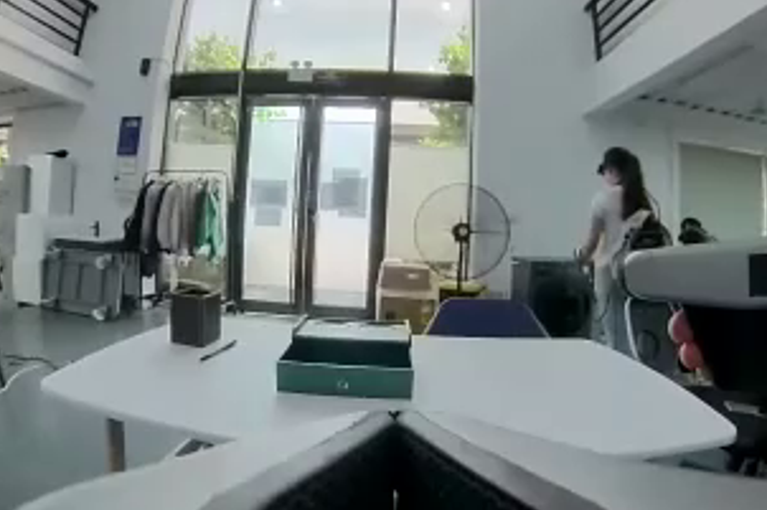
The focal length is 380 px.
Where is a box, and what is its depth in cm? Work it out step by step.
Location: (369, 356)
Opposite edges: (283, 359), (410, 359)
Apparent size = 410 - 283 = 127 px
Physical size ~ 26.3 cm
Distance from the camera = focal length * physical size / apparent size = 380 * 26.3 / 127 = 78.7 cm
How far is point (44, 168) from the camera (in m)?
3.506
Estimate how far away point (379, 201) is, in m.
4.162
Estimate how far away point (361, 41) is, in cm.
420.0
